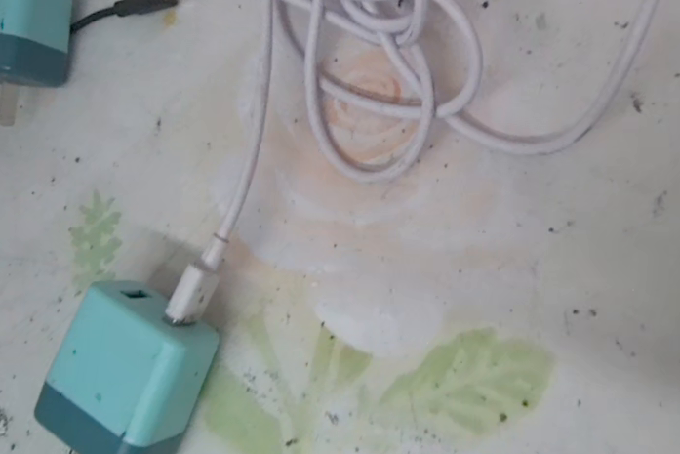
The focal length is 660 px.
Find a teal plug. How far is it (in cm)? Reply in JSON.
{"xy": [123, 382], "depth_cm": 19.5}
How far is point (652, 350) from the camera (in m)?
0.189
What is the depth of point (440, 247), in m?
0.210
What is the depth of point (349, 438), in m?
0.205
